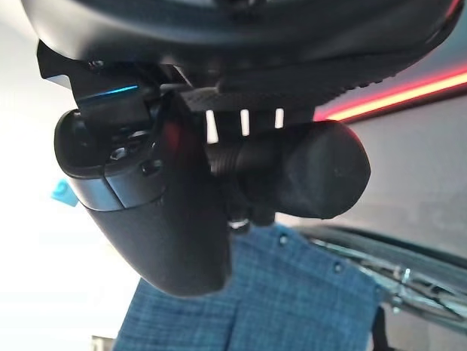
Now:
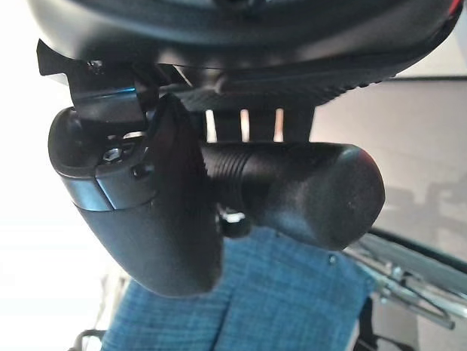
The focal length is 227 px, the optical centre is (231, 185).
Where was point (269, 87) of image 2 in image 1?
on the gripper
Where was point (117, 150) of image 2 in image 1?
moved
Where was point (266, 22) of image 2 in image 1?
on the gripper
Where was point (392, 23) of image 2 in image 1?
on the gripper
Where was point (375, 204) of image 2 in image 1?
on the gripper
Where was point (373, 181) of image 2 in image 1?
on the gripper
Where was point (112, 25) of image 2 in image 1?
on the gripper
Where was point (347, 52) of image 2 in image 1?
on the gripper
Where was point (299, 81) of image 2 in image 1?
on the gripper
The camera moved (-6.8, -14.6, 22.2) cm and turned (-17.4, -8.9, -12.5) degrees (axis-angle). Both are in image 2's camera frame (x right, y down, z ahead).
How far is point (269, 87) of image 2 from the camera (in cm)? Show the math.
Same point in image 1: it moves with the camera, so can't triangulate
Depth by eye ≈ 6.0 cm
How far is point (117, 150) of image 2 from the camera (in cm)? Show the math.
Same point in image 1: it moved, so can't triangulate
Depth by eye ≈ 6.1 cm
